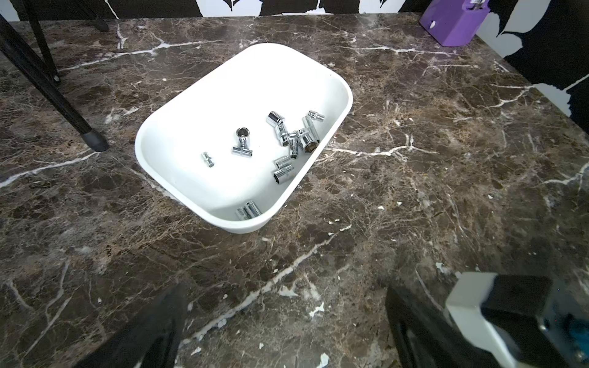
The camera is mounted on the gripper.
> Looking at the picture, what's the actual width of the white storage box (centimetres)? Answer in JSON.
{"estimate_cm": 16.6}
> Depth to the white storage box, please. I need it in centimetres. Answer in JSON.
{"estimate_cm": 28.7}
